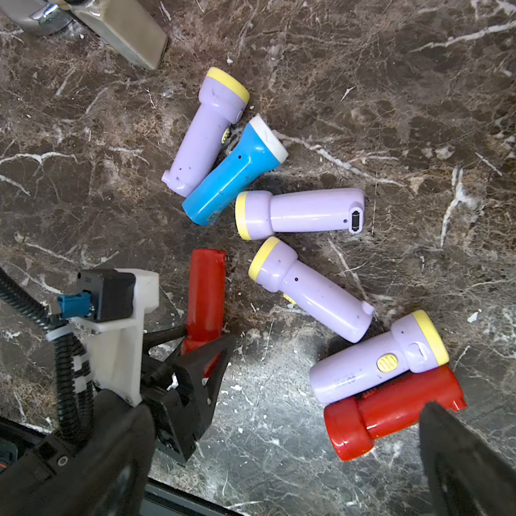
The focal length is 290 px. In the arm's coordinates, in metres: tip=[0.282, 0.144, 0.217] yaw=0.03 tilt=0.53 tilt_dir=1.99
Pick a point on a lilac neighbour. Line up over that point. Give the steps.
Lilac neighbour: pixel (379, 353)
Going straight down, the gripper lands at: (328, 320)
Offset right in the picture ≈ 0.044 m
Offset up in the picture ≈ -0.023 m
Picture right, in the arm's axes = (cos(yaw), sin(yaw)) = (cos(0.03), sin(0.03)) = (1.000, 0.030)
Picture up, in the arm's axes = (-sin(yaw), cos(yaw)) = (-0.030, 1.000)
Move = offset right * picture right + offset up * picture up = 0.044 * (1.000, 0.030) + (-0.023) * (-0.030, 1.000) = (0.045, -0.022) m
New position = tip + move = (0.282, 0.144) + (0.045, -0.022) = (0.327, 0.122) m
Length of the move = sqrt(0.045^2 + (-0.022)^2) = 0.050 m
Lined up to begin with (within 0.02 m)? 0.050 >= 0.02, so no
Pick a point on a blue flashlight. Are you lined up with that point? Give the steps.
Blue flashlight: pixel (234, 169)
Going straight down, the gripper lands at: (328, 320)
Offset right in the picture ≈ -0.090 m
Offset up in the picture ≈ 0.134 m
Picture right, in the arm's axes = (cos(yaw), sin(yaw)) = (cos(0.03), sin(0.03)) = (1.000, 0.030)
Picture up, in the arm's axes = (-sin(yaw), cos(yaw)) = (-0.030, 1.000)
Move = offset right * picture right + offset up * picture up = -0.090 * (1.000, 0.030) + 0.134 * (-0.030, 1.000) = (-0.094, 0.131) m
New position = tip + move = (0.282, 0.144) + (-0.094, 0.131) = (0.188, 0.275) m
Length of the move = sqrt((-0.094)^2 + 0.131^2) = 0.161 m
Lined up (within 0.02 m)? 0.161 >= 0.02, so no
